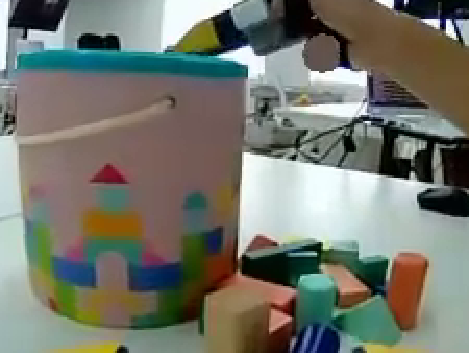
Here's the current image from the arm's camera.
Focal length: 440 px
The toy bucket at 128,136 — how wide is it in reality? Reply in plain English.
Measured across, the toy bucket at 128,136 comes to 16.9 centimetres.
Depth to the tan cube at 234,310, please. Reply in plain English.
The range from the camera to the tan cube at 234,310 is 24.3 centimetres.
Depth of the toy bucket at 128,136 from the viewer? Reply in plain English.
Looking through the camera, the toy bucket at 128,136 is about 28.3 centimetres away.
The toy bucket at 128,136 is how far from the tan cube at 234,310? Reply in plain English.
The vector from the tan cube at 234,310 to the toy bucket at 128,136 has a length of 12.9 centimetres.
